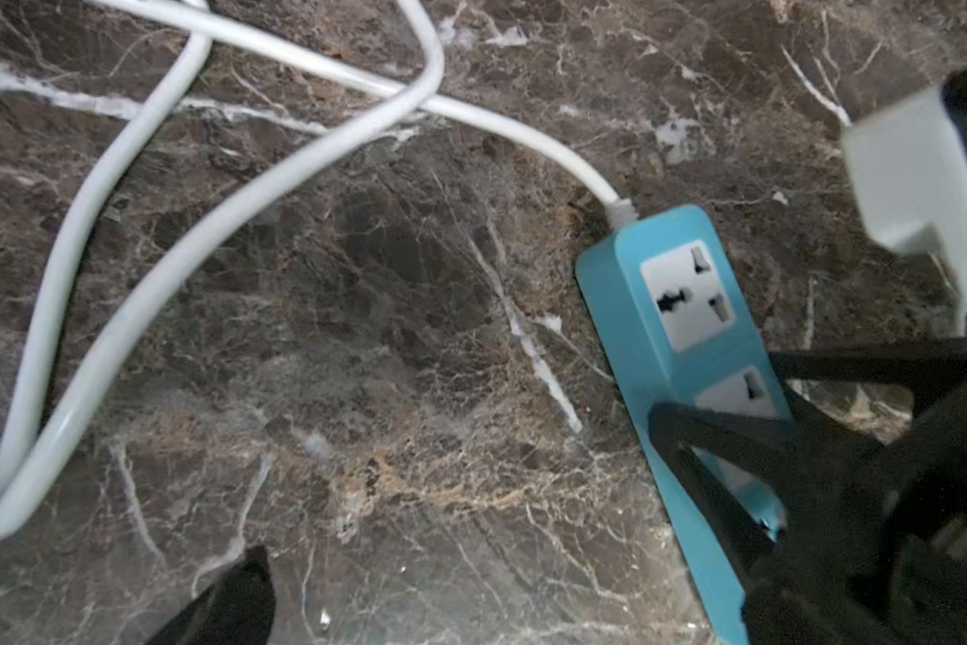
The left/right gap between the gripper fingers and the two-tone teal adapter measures 65 millimetres right.
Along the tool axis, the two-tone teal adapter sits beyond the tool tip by 96 millimetres.
